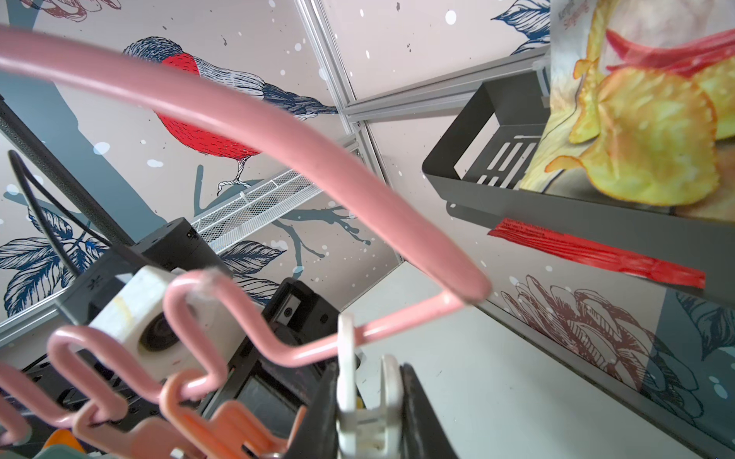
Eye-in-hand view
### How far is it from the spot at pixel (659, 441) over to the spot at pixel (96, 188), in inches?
~36.1 in

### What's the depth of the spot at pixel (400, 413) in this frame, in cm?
~7.5 cm

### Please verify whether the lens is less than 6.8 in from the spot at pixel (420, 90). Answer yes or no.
no

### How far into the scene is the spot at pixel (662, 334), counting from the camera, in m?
~0.327 m

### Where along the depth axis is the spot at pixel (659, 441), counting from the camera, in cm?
~31.8 cm

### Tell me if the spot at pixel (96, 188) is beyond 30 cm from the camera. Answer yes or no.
yes

